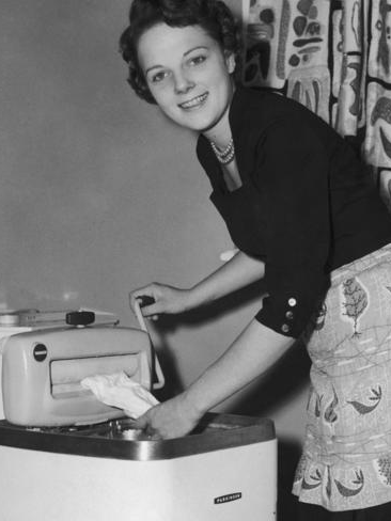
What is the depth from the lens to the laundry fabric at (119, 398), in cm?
149.3
